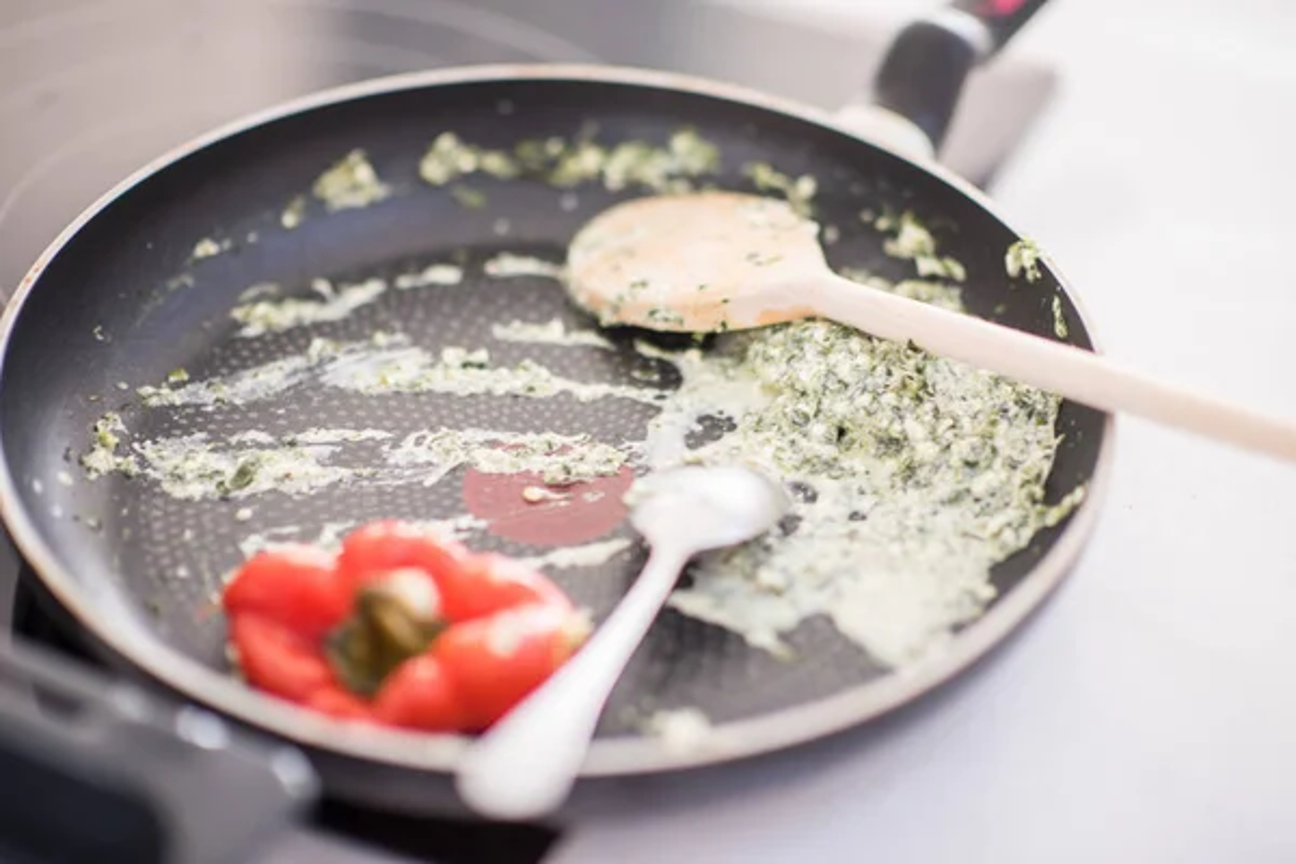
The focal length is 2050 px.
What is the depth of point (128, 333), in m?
0.48
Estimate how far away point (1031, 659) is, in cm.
42.2
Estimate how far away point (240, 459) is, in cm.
45.9
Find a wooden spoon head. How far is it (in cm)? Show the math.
Pixel: (696, 262)
Endpoints: (567, 266), (824, 260)
Span in the image = √((824 − 567)² + (266 − 260)²) = 257 px
Actual span ≈ 6.3 cm
Distance from the camera = focal length × actual span / span in the image = 2050 × 6.3 / 257 = 50.3 cm
